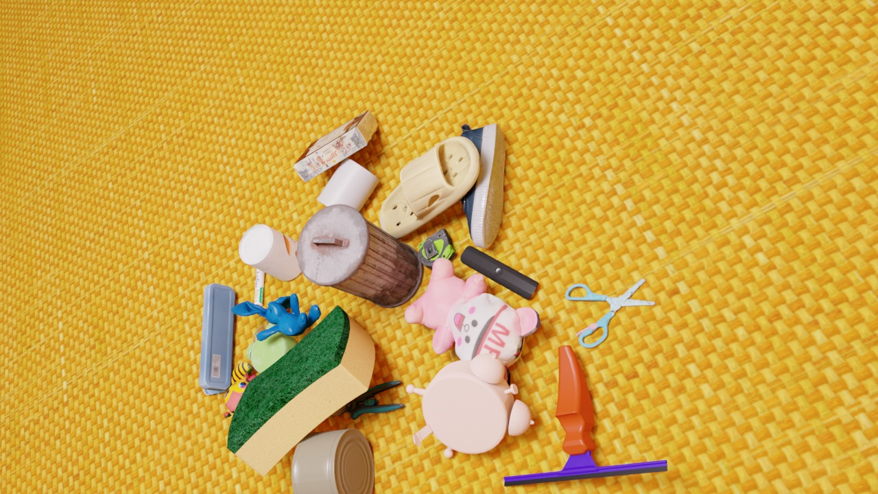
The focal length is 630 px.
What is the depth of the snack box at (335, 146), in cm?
121.1
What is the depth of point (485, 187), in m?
1.027
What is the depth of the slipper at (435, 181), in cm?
106.8
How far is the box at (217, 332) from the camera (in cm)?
122.9
